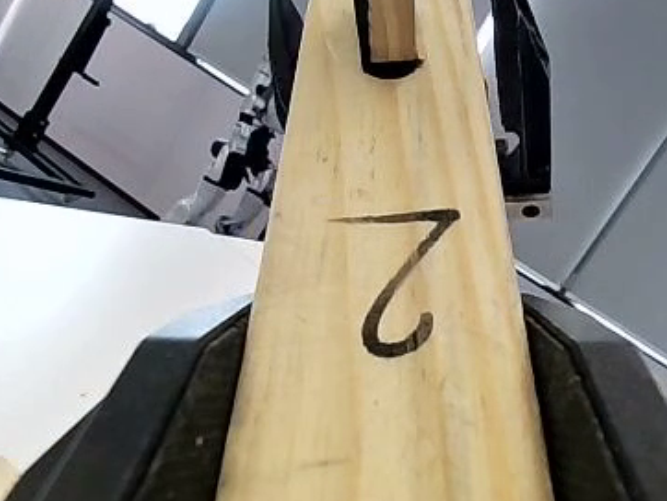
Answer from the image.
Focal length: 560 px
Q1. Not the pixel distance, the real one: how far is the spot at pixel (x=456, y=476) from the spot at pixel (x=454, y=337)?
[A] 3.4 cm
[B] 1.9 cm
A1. B

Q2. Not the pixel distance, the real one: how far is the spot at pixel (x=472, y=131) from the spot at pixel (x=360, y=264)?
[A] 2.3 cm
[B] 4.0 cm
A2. B

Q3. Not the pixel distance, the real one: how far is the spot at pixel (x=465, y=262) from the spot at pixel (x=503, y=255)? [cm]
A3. 0.7 cm

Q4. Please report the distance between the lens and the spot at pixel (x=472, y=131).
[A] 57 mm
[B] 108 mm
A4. B

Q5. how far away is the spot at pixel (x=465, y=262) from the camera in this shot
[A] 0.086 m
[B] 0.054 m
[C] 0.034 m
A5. A

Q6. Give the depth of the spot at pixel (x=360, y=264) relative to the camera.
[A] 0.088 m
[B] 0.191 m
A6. A

